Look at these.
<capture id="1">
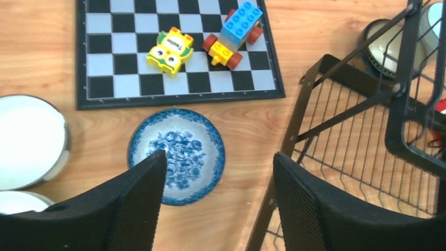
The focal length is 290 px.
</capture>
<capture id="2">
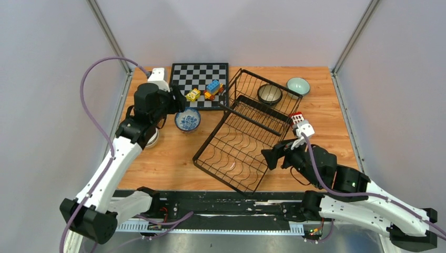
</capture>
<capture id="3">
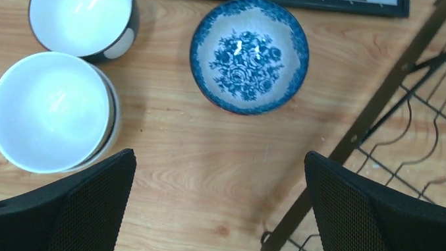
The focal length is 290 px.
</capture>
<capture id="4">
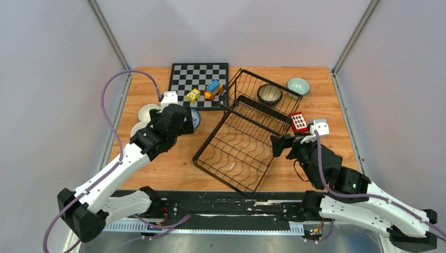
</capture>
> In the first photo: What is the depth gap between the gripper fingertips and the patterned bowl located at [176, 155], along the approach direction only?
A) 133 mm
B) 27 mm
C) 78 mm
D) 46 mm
A)
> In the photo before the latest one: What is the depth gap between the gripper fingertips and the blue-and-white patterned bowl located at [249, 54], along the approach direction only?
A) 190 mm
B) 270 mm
A)
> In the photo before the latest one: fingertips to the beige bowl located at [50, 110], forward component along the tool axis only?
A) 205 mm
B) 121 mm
B)
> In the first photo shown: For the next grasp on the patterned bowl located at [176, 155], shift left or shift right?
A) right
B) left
B)
